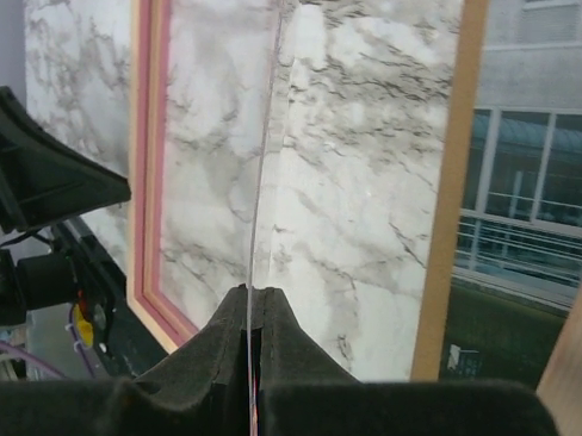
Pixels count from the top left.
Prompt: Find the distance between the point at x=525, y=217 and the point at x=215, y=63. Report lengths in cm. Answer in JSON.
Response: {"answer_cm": 20.8}

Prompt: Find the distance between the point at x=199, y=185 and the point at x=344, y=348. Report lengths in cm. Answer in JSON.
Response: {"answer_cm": 15.5}

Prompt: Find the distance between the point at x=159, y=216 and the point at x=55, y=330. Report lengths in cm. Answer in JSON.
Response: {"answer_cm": 41.5}

